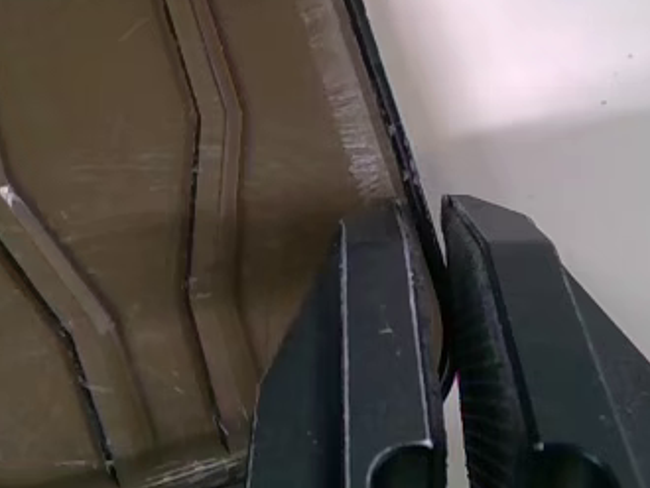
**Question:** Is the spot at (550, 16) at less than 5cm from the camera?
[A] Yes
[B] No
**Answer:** B

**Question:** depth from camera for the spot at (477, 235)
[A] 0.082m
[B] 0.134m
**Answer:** A

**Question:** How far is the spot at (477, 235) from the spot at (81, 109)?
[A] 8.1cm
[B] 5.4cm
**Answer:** B

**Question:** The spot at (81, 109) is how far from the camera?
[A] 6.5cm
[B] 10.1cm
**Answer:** B

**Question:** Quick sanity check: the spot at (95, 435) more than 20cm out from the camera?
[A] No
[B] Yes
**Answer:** A

